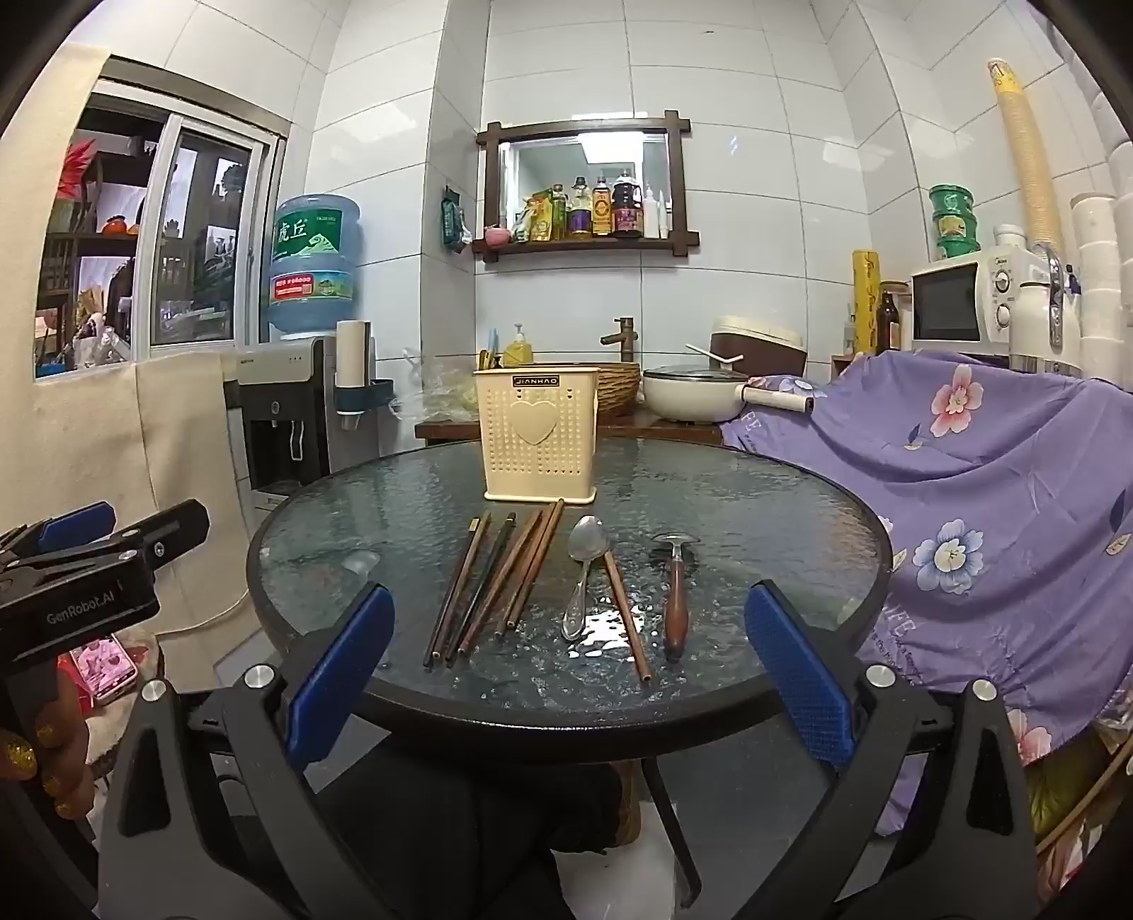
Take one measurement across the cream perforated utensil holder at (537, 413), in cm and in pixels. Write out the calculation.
Physical size ≈ 13.5 cm
Edges: (481, 433), (596, 435)
Apparent size = √((596 − 481)² + (435 − 433)²) = 115 px
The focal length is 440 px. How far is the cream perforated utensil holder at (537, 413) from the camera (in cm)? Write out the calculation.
Depth = focal length × physical size ÷ apparent size = 440 × 13.5 ÷ 115 = 51.7 cm
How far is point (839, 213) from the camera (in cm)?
117.6
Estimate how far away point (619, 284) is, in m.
1.400
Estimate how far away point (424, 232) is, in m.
1.087
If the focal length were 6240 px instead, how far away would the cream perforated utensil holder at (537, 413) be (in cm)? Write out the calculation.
Depth = focal length × physical size ÷ apparent size = 6240 × 13.5 ÷ 115 = 732.5 cm
